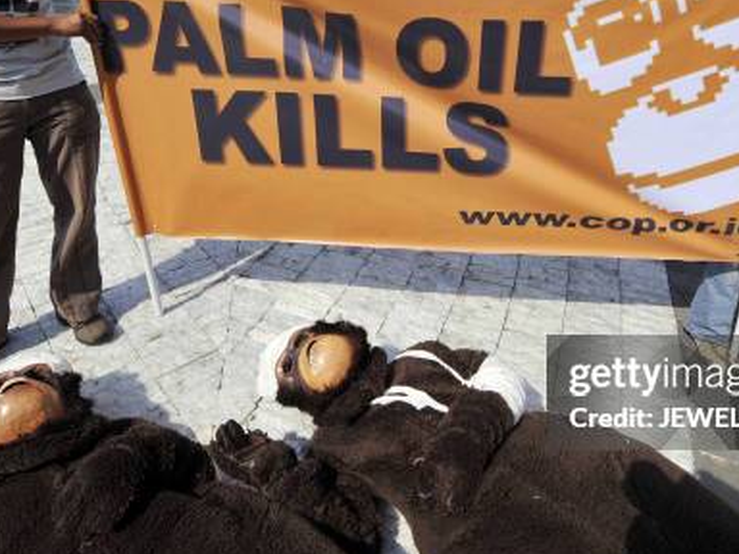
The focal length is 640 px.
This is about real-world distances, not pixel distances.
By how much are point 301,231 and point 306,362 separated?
1.15 m

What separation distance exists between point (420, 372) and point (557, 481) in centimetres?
73

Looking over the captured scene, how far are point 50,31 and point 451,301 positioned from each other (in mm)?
2637

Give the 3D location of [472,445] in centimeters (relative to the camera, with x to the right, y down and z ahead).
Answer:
(35, 57, 215)

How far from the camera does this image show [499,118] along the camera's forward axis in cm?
305

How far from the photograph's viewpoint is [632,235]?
3.18 metres

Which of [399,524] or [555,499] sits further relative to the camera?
[399,524]

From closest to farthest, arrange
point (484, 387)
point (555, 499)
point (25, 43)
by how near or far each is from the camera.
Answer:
1. point (555, 499)
2. point (484, 387)
3. point (25, 43)

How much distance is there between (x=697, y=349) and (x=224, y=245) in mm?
3363

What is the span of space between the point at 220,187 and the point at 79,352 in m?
1.31

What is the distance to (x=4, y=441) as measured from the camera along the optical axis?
2.34 meters

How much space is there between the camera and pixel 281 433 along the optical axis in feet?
10.8

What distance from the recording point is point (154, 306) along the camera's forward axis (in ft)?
13.5

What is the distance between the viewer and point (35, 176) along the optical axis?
613 cm

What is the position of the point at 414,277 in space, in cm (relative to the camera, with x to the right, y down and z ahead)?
(33, 1, 450)

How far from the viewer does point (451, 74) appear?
118 inches

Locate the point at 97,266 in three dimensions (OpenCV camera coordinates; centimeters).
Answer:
(-156, -7, 394)

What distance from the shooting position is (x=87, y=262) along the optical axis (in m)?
3.90

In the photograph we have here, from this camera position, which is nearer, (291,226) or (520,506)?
(520,506)

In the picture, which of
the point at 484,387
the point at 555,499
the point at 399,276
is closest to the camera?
the point at 555,499

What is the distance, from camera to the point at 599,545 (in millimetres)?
1878

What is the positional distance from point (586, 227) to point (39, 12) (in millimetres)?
2874

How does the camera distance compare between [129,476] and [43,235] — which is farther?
[43,235]
